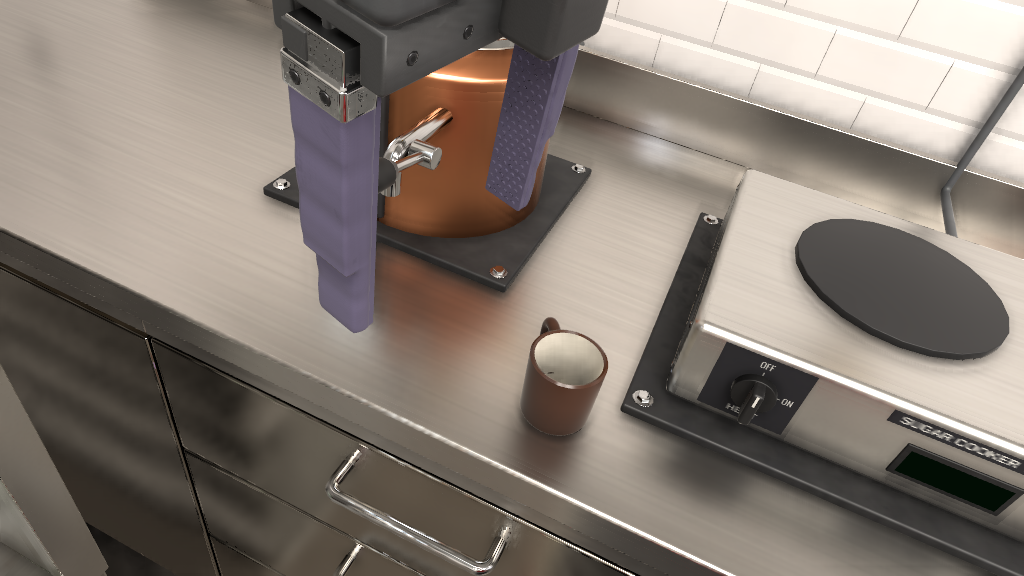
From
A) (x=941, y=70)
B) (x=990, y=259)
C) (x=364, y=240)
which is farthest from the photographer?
(x=941, y=70)

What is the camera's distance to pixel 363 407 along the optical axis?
587 mm

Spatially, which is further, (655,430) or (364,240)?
(655,430)

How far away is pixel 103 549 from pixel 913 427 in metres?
1.452

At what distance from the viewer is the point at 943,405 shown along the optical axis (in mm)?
529

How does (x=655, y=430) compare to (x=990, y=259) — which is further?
(x=990, y=259)

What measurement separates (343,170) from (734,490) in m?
0.485

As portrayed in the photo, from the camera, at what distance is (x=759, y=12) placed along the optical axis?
2.991 ft

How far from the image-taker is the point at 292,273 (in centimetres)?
69.3

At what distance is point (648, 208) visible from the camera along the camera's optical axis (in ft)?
2.931

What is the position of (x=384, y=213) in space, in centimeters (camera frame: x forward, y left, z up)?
(75.1, 14.5, 8.5)

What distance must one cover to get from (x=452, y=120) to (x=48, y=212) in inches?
17.66

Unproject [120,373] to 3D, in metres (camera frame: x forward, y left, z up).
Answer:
(0.805, 0.478, -0.104)

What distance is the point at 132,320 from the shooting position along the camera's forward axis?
716 millimetres

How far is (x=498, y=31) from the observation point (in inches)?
8.27

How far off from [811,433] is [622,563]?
204 millimetres

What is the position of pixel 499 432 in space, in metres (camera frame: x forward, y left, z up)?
(0.579, 0.011, -0.127)

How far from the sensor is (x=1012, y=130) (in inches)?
34.20

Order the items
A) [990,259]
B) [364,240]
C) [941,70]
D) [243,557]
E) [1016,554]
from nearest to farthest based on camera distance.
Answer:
[364,240] → [1016,554] → [990,259] → [941,70] → [243,557]

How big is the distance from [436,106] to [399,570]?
0.544m

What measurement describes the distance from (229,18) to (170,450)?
2.452 feet

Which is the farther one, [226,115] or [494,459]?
[226,115]

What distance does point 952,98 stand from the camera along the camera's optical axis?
876 mm
